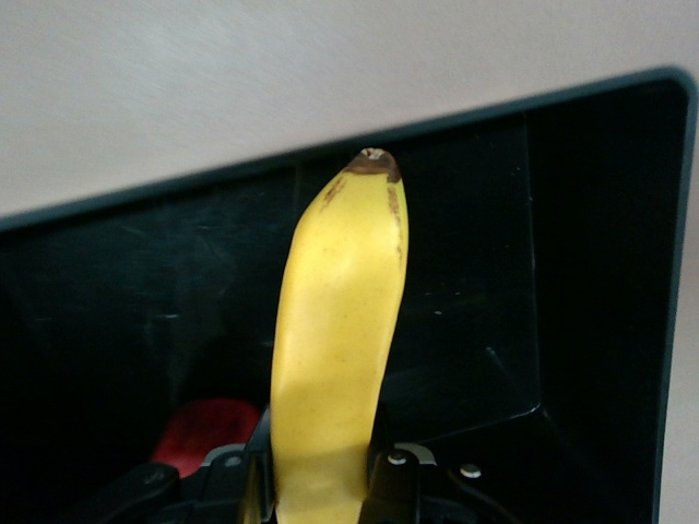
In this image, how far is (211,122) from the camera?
0.724ft

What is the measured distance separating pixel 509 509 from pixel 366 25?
21.5 centimetres

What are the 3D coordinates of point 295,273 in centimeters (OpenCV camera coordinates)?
(-1.5, 0.2, 11.2)

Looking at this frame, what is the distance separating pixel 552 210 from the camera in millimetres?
246

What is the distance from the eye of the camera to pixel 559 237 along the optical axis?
246 millimetres

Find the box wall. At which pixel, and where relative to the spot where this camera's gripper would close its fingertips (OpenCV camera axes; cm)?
(490, 273), offset (9.9, -5.8, 10.8)

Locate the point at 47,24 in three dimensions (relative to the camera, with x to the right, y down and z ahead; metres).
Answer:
(-0.143, -0.113, 0.197)

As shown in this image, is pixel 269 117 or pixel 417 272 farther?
pixel 417 272

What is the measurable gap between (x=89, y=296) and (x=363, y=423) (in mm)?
200

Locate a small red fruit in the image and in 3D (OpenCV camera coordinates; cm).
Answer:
(208, 431), at (-8.2, 9.4, 23.9)

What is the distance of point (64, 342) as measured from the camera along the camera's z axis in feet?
0.83

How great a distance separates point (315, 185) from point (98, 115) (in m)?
0.12

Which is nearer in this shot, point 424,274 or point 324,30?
point 324,30

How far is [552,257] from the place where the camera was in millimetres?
257

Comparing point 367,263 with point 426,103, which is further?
point 426,103

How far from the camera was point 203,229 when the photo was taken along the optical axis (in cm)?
23.9

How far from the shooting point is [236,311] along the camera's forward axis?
0.26 m

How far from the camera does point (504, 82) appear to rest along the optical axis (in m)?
0.23

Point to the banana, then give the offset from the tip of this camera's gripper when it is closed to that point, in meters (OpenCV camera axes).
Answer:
(334, 328), offset (0.006, -0.046, -0.052)

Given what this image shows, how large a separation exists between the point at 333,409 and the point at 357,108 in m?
0.17
